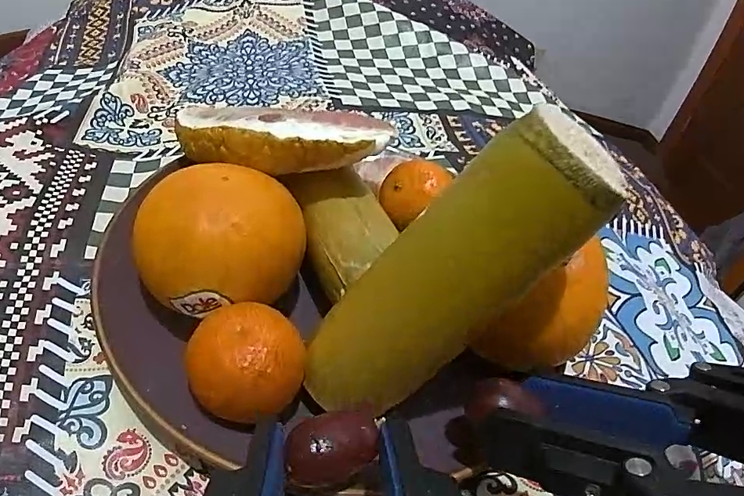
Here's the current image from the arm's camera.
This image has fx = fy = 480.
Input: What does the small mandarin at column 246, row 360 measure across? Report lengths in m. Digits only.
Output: 0.04
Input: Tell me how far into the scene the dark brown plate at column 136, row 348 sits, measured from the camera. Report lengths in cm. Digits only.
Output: 15
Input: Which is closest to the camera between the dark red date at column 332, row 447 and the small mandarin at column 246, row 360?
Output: dark red date
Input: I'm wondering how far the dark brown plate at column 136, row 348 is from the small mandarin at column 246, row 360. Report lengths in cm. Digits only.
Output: 4
